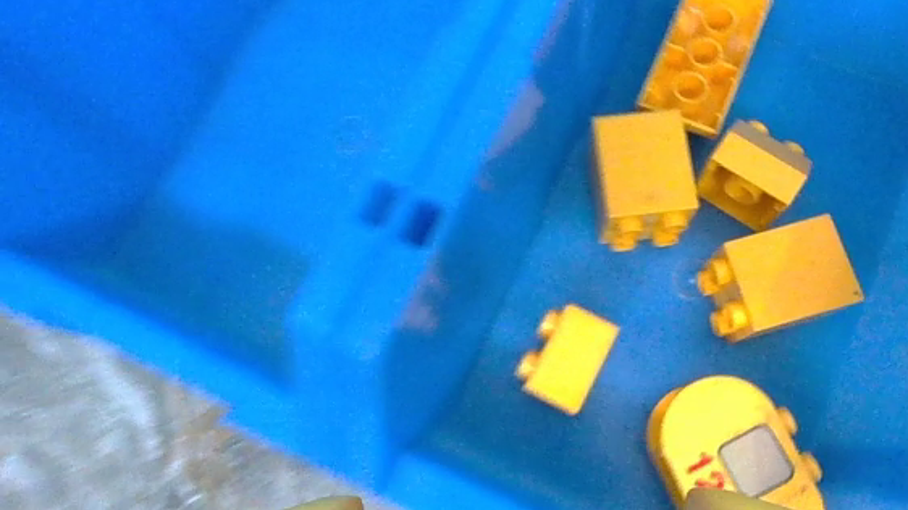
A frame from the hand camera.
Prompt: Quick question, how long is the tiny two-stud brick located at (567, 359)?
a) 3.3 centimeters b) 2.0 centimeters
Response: a

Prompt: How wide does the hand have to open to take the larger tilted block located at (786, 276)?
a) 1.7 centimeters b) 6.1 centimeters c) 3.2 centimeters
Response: c

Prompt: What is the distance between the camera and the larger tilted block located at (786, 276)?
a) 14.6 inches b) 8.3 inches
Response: b

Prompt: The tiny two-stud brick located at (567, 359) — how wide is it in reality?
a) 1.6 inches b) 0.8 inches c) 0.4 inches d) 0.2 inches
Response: b

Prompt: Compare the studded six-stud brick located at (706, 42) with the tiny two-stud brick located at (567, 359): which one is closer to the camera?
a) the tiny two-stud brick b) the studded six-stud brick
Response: a

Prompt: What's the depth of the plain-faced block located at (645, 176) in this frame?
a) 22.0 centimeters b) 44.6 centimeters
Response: a

